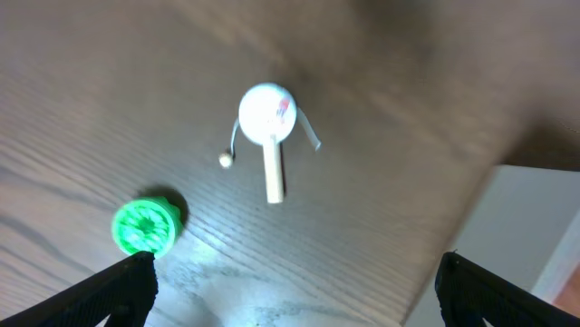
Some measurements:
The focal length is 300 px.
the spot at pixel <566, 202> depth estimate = 20.0 centimeters
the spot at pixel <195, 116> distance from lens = 26.6 centimeters
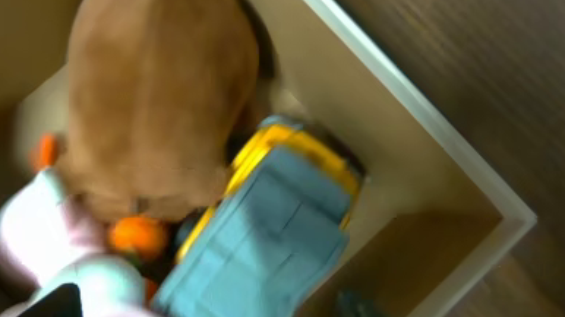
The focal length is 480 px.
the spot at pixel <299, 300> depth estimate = 17.9 centimeters
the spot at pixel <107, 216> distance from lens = 18.8 centimeters
